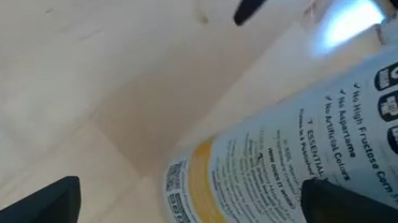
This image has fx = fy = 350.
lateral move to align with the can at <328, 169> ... Right 4.3 cm.
